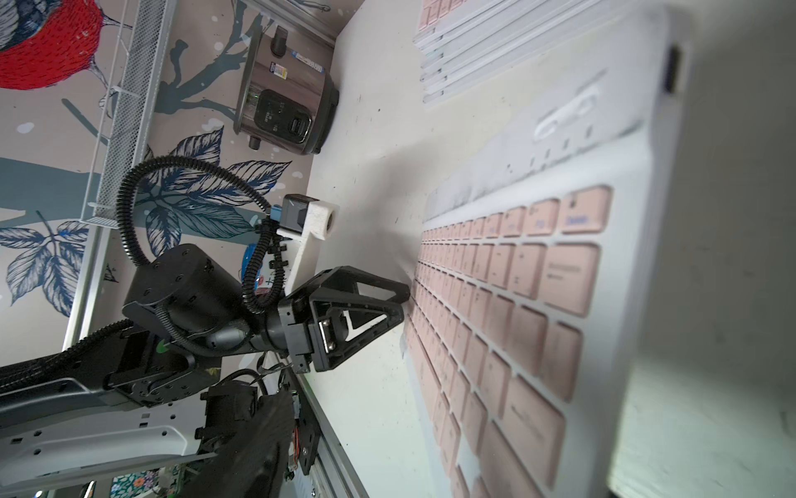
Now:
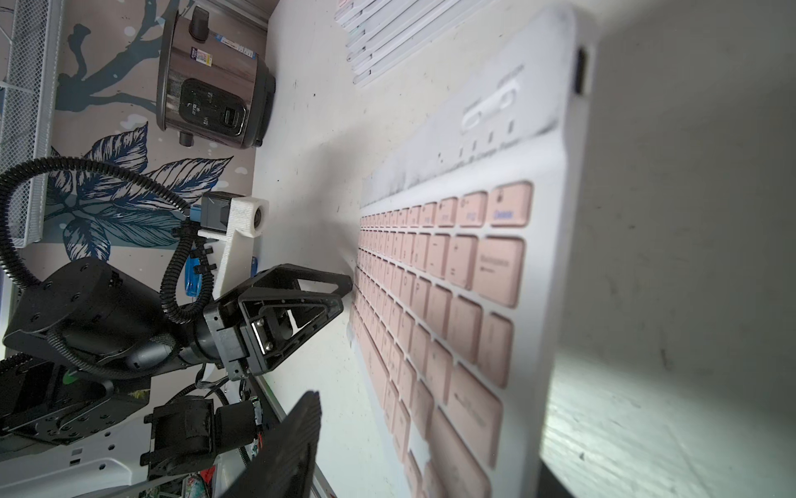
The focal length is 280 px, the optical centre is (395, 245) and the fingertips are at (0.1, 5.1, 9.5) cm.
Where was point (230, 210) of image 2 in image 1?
[307, 213]
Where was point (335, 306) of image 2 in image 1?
[396, 316]
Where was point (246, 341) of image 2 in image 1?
[312, 338]
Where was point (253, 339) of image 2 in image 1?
[319, 337]
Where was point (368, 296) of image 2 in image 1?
[424, 308]
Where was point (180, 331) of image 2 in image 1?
[253, 319]
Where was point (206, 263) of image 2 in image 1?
[279, 259]
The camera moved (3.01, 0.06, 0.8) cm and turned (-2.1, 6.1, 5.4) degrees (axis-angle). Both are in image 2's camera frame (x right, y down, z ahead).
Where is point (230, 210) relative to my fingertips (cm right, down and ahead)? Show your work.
Match in image 1: (307, 213)
Lens distortion: small
With the camera's turn undone = (307, 213) rotated by (2.1, -6.1, -5.4) degrees = (269, 211)
Parallax in x = 269 − 230 = 39 px
Pixels from centre = 269 − 395 = -126 px
Depth = (focal length × move right − pixels from centre × move ahead) ÷ parallax = (280 × 3.01 − (-126) × 0.8) ÷ 39 = (842.8 − (-100.8)) ÷ 39 = 943.6 ÷ 39 = 24.2 cm
Right of the camera ≈ -14.2 cm
Down from the camera ≈ -2.8 cm
From the fingertips = (right, down, depth) − fingertips = (-14.2, -2.8, 24.2) − (0.1, 5.1, 9.5) = (-14.3, -7.9, 14.7) cm
Between the fingers? no
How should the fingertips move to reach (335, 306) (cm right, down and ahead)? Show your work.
Match in image 1: (396, 316)
Lens distortion: small
With the camera's turn undone = (396, 316) rotated by (2.1, -6.1, -5.4) degrees = (372, 306)
Parallax in x = 372 − 335 = 37 px
Pixels from centre = 372 − 395 = -23 px
Depth = (focal length × move right − pixels from centre × move ahead) ÷ parallax = (280 × 3.01 − (-23) × 0.8) ÷ 37 = (842.8 − (-18.4)) ÷ 37 = 861.2 ÷ 37 = 23.3 cm
Right of the camera ≈ -5.0 cm
Down from the camera ≈ 4.7 cm
From the fingertips = (right, down, depth) − fingertips = (-5.0, 4.7, 23.3) − (0.1, 5.1, 9.5) = (-5.1, -0.4, 13.8) cm
Between the fingers? no
